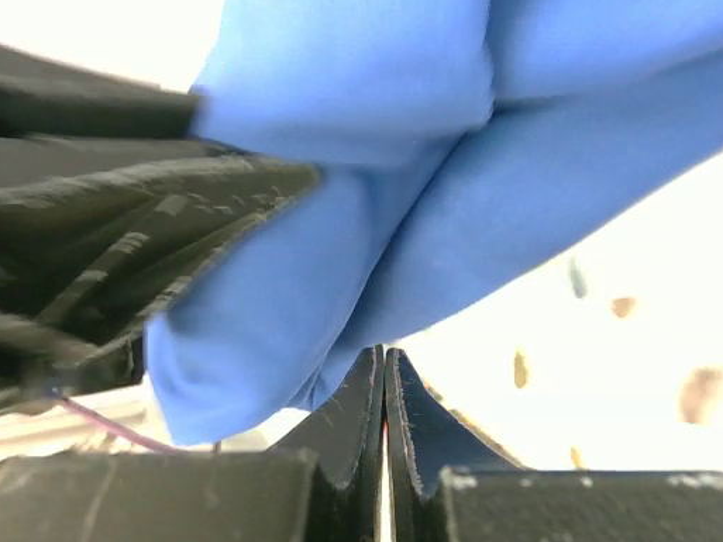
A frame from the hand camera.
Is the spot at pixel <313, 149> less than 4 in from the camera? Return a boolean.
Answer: false
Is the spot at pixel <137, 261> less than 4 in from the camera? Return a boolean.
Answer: false
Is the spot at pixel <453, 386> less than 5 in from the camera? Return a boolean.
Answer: false
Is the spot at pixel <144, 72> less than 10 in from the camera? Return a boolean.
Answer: false
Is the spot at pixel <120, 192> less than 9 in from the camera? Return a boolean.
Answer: true
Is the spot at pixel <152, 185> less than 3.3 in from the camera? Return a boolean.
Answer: false
